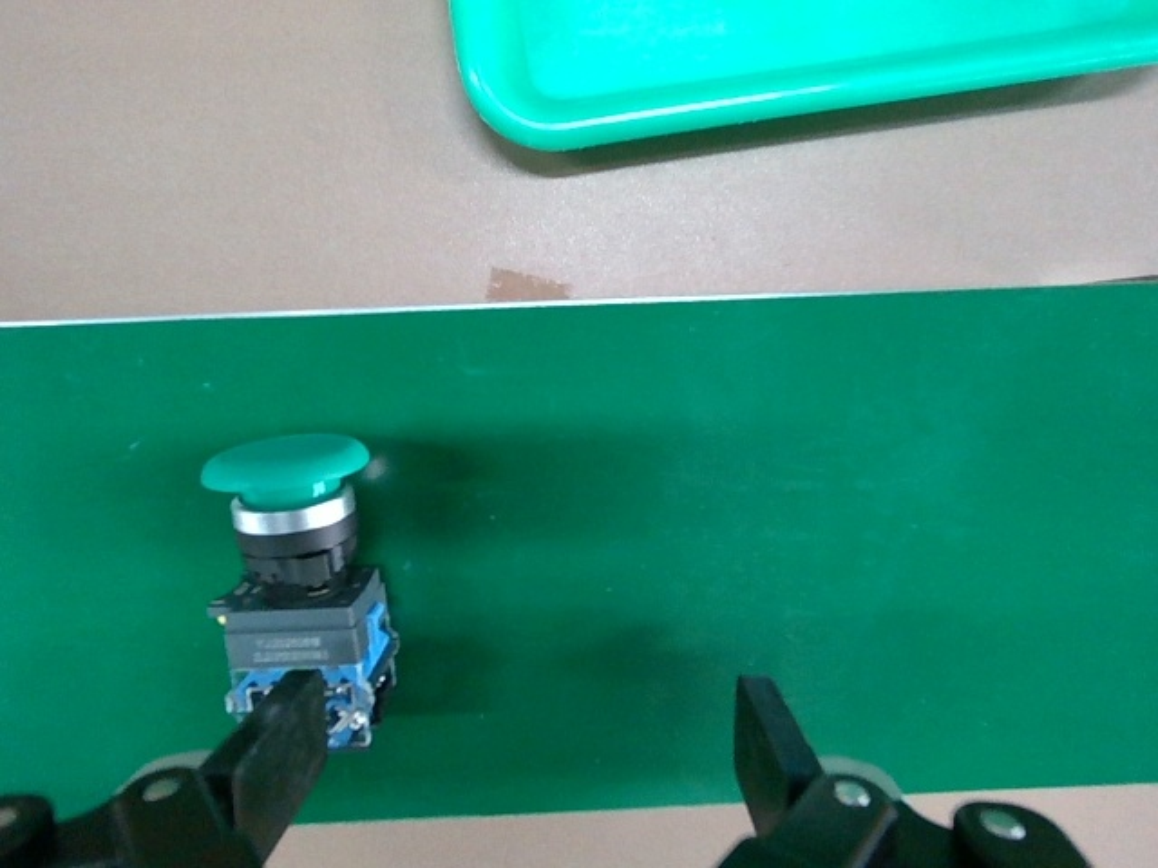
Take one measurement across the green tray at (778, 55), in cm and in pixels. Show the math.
Actual span ~ 19.7 cm
Edges: (460, 75), (1068, 75)
Apparent span = 1068 - 460 = 608 px
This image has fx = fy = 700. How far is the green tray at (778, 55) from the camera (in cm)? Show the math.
Depth = focal length * actual span / apparent span = 700 * 19.7 / 608 = 22.7 cm
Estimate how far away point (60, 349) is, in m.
0.18
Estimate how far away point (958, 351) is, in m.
0.19
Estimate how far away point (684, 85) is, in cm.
23.8
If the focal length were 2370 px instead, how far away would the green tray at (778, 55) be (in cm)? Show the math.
Depth = focal length * actual span / apparent span = 2370 * 19.7 / 608 = 76.8 cm
